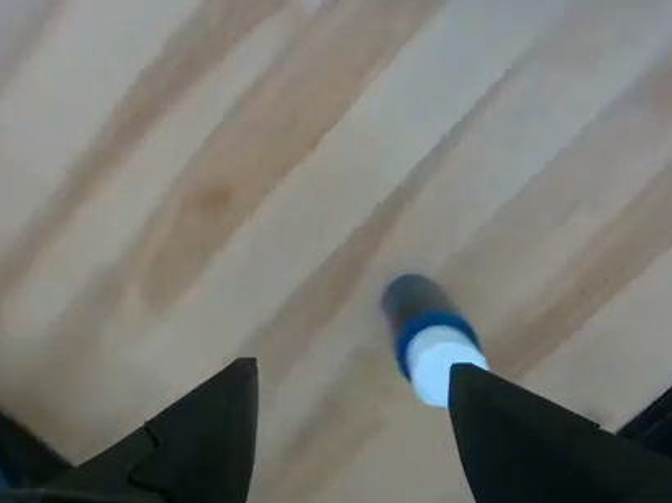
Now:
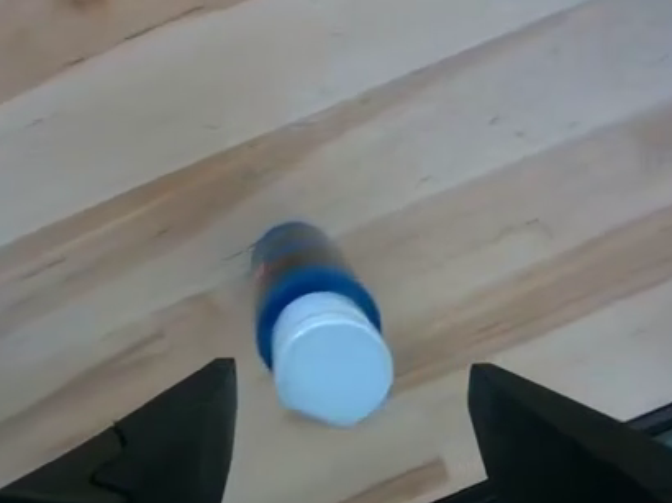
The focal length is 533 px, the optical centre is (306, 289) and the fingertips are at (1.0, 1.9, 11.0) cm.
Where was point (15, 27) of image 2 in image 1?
[185, 239]
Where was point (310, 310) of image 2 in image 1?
[422, 345]
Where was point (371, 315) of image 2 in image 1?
[465, 331]
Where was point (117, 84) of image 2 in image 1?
[255, 239]
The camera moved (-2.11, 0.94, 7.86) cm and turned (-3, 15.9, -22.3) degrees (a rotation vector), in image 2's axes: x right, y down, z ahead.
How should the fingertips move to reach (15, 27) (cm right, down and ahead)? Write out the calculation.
Same point in image 1: (185, 239)
Lens distortion: small
Corrected for the turn = (185, 239) rotated by (3, -15.9, 22.3) degrees = (55, 127)
Parallax in y = 127 - 27 = 100 px
Pixels from centre = 127 - 289 = -162 px
Depth = (focal length * move down - pixels from centre * move ahead) / parallax = (533 * 0.94 - (-162) * 7.86) / 100 = (501.02 - (-1273.32)) / 100 = 1774.34 / 100 = 17.7 cm
Right of the camera ~ -9.8 cm
Down from the camera ~ -8.8 cm
Offset = (right, down, depth) - fingertips = (-9.8, -8.8, 17.7) - (1.0, 1.9, 11.0) = (-10.8, -10.7, 6.7) cm
Would the fingertips close on that exact spot? no
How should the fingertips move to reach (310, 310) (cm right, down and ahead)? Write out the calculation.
Same point in image 1: (422, 345)
Lens distortion: small
Corrected for the turn = (422, 345) rotated by (3, -15.9, 22.3) degrees = (252, 327)
Parallax in x = 252 - 310 = -58 px
Pixels from centre = 252 - 306 = -54 px
Depth = (focal length * move right - pixels from centre * move ahead) / parallax = (533 * (-2.11) - (-54) * 7.86) / (-58) = (-1124.63 - (-424.44)) / (-58) = -700.19 / (-58) = 12.1 cm
Right of the camera = (x - centre x) * depth / focal length = (310 - 306) * 12.1 / 533 = 0.1 cm
Down from the camera = (y - centre y) * depth / focal length = (310 - 289) * 12.1 / 533 = 0.5 cm
Offset = (right, down, depth) - fingertips = (0.1, 0.5, 12.1) - (1.0, 1.9, 11.0) = (-0.9, -1.4, 1.1) cm
Would the fingertips close on that exact spot? maybe
